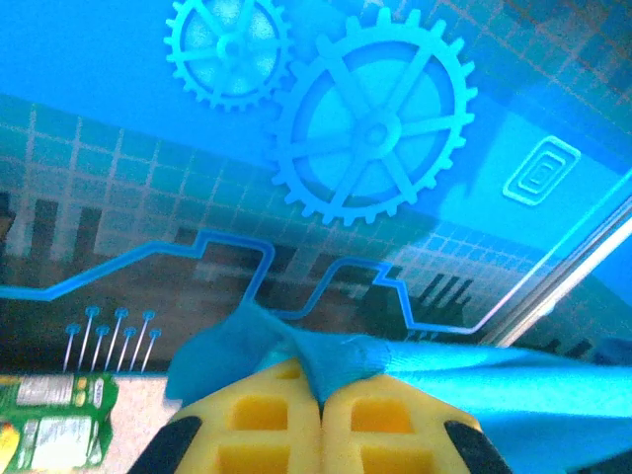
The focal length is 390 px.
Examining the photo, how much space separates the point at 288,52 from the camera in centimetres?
39.6

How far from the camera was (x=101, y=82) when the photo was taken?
35.9cm

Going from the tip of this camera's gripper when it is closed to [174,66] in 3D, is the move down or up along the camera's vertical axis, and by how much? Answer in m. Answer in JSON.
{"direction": "up", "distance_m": 0.199}

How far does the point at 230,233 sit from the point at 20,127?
0.249 m

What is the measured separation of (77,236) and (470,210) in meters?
0.574

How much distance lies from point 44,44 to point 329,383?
1.304 ft

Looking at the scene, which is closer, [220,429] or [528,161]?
[220,429]

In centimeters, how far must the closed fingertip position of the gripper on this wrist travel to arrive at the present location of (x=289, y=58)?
37.8

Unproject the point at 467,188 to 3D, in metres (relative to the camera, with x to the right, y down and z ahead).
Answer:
(0.239, -0.076, 0.604)

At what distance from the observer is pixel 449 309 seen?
2.689ft

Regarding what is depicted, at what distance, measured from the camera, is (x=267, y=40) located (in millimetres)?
382

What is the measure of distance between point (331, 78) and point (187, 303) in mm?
376

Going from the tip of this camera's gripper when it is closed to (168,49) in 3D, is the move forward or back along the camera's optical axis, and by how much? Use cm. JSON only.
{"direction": "forward", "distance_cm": 26.7}

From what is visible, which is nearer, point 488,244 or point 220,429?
point 220,429

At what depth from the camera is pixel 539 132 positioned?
574 millimetres

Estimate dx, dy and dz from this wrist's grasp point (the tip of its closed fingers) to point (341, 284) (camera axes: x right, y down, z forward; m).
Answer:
(0.042, 0.049, 0.566)

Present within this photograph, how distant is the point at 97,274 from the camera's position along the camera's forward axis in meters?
0.490

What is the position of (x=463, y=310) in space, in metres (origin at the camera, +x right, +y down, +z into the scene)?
(0.324, 0.163, 0.841)

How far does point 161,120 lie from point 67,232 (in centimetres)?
17.7

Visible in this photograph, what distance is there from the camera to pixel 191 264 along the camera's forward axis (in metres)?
0.529

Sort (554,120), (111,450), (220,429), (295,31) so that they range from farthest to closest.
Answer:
(554,120) > (111,450) > (295,31) > (220,429)

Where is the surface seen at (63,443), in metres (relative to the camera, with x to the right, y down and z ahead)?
(-0.317, 0.261, 0.479)

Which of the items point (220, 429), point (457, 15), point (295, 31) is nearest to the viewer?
point (220, 429)

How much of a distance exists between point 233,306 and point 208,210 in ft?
0.620

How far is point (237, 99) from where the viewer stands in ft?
1.342

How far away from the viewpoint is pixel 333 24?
391 mm

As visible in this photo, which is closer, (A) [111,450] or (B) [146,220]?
(B) [146,220]
